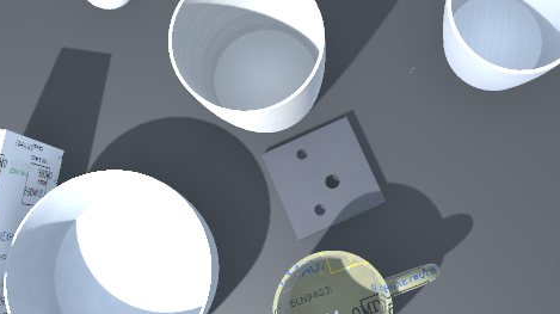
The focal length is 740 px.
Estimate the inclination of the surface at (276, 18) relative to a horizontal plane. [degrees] 84
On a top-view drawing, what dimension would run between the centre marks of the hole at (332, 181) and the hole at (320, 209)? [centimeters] 2.2
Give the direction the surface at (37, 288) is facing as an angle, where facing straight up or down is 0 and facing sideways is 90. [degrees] 83
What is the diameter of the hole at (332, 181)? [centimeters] 1.0
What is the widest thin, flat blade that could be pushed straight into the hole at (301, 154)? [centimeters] 0.8
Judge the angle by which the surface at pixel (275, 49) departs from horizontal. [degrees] 0
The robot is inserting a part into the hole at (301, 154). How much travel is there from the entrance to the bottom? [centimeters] 0.7
